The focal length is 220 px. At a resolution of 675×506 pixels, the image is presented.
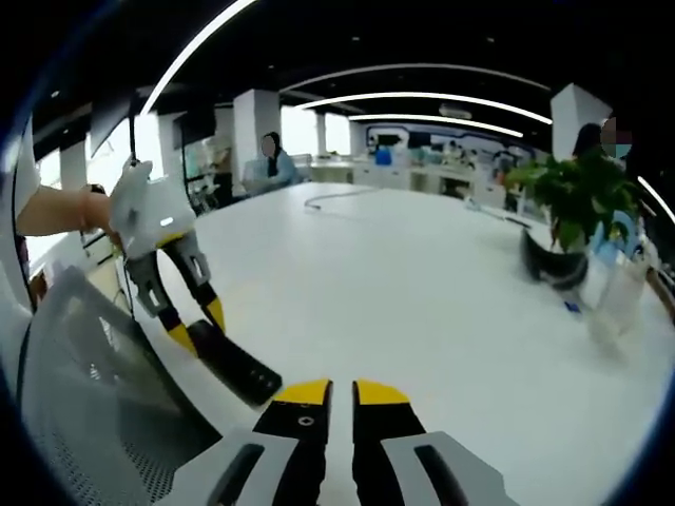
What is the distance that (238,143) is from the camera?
312.4cm

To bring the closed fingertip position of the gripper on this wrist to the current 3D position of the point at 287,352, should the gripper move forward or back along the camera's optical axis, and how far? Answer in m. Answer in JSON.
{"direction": "forward", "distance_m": 0.100}

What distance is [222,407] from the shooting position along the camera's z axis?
16.0cm

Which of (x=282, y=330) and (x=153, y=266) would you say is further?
(x=282, y=330)

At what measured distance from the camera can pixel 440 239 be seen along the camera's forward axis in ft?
1.597

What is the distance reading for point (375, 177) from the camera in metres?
2.562

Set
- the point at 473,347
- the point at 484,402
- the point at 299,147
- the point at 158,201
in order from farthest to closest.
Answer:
the point at 299,147
the point at 473,347
the point at 484,402
the point at 158,201

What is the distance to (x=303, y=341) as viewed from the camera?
0.796 ft

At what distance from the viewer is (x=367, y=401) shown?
8.0 centimetres

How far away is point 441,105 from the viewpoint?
3.580m

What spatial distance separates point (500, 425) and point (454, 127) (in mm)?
5543

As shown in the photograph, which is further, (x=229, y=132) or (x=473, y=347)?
(x=229, y=132)

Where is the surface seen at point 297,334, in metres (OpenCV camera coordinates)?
(-0.047, 0.074, 0.251)

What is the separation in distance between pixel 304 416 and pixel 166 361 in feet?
0.792

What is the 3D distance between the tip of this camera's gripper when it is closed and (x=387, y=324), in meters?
0.144

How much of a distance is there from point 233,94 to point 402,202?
13.013 feet

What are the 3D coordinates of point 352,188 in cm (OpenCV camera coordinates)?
(7.2, -42.2, 107.4)

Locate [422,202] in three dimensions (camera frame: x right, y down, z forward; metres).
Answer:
(0.329, -0.269, 0.805)

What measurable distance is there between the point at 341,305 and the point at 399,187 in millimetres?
2518

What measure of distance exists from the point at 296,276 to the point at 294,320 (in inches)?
4.16

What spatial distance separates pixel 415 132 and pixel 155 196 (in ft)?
18.142

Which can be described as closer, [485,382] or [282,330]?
[485,382]

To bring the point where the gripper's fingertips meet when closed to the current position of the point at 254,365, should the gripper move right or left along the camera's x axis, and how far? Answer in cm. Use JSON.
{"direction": "left", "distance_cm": 9.3}

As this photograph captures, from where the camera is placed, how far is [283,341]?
24.2 cm

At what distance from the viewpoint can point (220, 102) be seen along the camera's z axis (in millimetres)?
2747

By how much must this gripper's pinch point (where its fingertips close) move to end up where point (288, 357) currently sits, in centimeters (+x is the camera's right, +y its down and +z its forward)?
(-6.5, 3.7, 9.4)

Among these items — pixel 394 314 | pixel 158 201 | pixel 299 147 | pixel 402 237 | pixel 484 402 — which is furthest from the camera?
pixel 299 147
